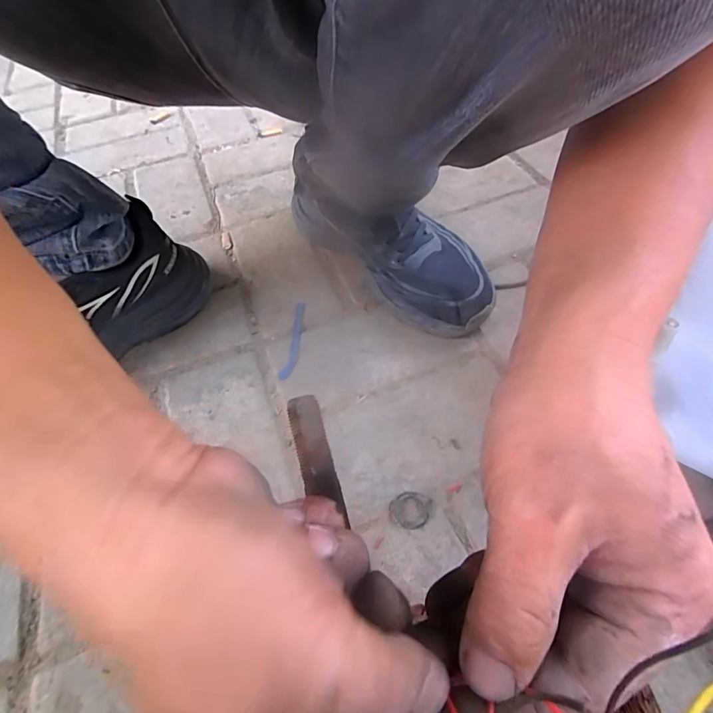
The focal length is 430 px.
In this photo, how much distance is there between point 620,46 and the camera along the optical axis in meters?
0.130

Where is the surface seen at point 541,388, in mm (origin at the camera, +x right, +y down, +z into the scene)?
(60, 10, 139)

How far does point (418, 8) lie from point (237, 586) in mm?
174

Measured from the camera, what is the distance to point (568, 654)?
0.405 feet

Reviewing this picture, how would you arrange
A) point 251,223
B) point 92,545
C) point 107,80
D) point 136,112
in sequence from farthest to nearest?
point 136,112 → point 251,223 → point 107,80 → point 92,545

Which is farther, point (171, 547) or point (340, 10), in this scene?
point (340, 10)

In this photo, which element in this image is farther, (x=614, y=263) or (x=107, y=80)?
(x=107, y=80)

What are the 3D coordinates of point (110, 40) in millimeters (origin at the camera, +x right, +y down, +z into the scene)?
(-172, -221, 301)

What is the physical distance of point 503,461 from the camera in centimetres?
13.4

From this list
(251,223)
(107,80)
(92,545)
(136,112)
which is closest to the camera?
(92,545)

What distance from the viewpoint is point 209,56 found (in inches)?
12.35

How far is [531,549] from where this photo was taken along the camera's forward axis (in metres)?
0.118

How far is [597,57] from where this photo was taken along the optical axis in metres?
0.137

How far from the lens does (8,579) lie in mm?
309

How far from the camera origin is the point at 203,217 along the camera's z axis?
564 mm

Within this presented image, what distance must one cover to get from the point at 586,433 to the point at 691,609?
5.0 centimetres

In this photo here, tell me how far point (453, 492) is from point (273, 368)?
197mm

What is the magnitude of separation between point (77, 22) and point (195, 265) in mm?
205

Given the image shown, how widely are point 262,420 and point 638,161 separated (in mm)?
311

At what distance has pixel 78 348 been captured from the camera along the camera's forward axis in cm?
13.2

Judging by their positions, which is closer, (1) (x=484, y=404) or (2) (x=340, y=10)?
(2) (x=340, y=10)

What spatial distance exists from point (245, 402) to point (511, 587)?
0.304 m

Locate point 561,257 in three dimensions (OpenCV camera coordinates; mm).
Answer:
(88, -43, 186)
